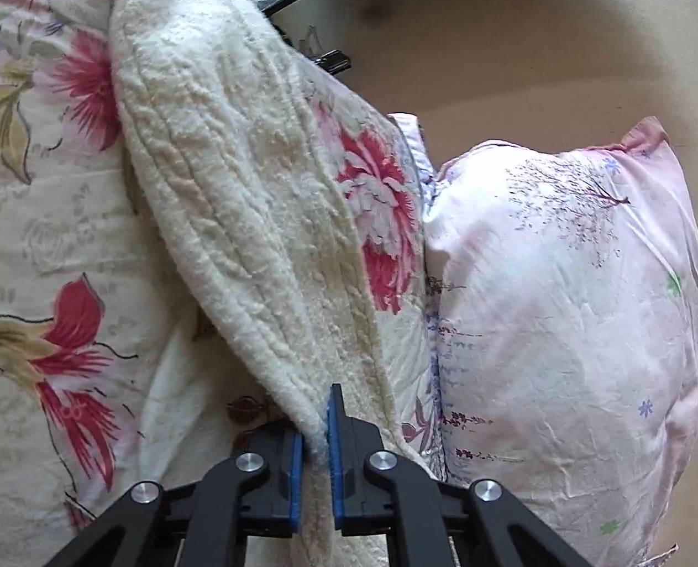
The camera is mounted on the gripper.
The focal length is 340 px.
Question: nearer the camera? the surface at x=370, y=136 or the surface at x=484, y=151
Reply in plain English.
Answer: The nearer to the camera, of the surface at x=370, y=136 and the surface at x=484, y=151, is the surface at x=370, y=136.

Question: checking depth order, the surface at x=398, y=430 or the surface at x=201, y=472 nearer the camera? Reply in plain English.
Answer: Between the surface at x=398, y=430 and the surface at x=201, y=472, the one closer to the camera is the surface at x=201, y=472.

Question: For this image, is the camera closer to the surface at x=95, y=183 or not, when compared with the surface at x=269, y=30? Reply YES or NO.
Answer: YES

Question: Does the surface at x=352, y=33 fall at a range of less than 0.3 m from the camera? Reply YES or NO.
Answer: NO

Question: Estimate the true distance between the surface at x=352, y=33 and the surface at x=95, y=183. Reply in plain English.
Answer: As the crow flies, the surface at x=352, y=33 to the surface at x=95, y=183 is 0.553 m.

